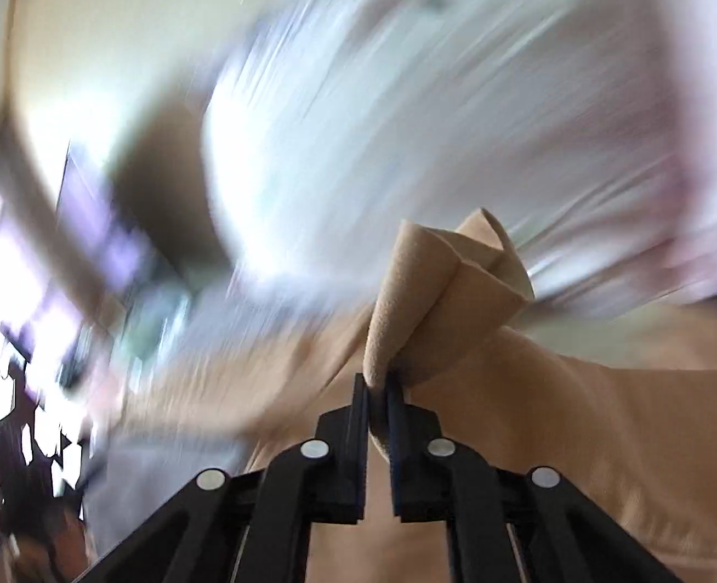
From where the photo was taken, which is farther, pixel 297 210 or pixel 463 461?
pixel 297 210

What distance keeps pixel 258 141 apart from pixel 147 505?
1.297ft

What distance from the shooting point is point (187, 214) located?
762mm

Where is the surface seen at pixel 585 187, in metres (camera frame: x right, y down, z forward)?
(0.172, -0.082, 0.207)

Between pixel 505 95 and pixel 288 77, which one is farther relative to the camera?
pixel 288 77

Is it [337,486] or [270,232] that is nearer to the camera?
[337,486]

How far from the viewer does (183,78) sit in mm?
494

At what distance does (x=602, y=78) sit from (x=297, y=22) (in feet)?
0.92

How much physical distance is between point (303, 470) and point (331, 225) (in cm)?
29.0

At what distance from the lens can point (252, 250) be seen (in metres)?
0.45

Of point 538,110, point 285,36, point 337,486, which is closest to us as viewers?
point 337,486

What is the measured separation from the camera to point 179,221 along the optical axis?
0.79m

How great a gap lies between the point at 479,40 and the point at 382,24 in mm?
80

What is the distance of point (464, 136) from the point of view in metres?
0.23

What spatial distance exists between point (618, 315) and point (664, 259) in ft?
0.19

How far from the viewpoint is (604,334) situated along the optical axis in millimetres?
199

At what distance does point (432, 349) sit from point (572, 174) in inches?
7.98

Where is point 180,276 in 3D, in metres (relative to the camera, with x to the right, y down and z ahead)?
(-0.497, -0.046, 0.846)

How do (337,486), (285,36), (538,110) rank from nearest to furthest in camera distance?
(337,486)
(538,110)
(285,36)

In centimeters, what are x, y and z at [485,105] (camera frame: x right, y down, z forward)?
(9.1, -13.7, 20.6)

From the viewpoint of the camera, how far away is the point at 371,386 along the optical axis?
107 millimetres

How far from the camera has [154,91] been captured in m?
0.54

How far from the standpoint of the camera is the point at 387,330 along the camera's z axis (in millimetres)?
100
